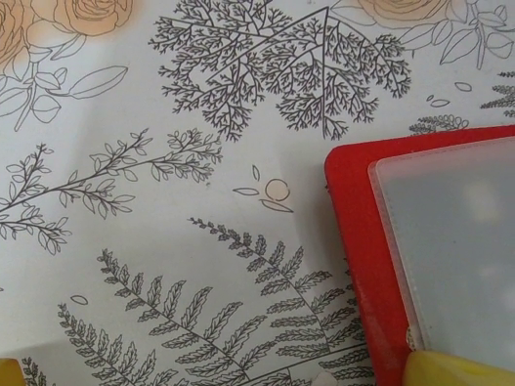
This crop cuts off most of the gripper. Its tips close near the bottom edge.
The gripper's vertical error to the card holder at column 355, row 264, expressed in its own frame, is 2.0 centimetres up.
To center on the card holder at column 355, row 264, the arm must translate right.
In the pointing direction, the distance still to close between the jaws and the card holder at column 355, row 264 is 1.9 centimetres.
